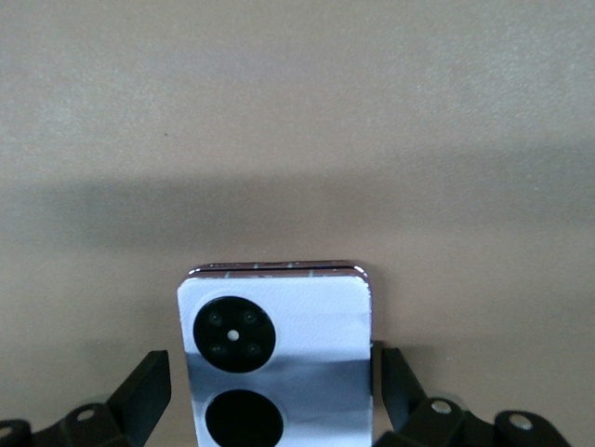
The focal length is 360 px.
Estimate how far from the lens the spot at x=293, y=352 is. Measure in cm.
12.8
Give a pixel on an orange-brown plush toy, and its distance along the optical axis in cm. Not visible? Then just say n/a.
n/a
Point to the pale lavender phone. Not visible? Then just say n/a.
x=279, y=359
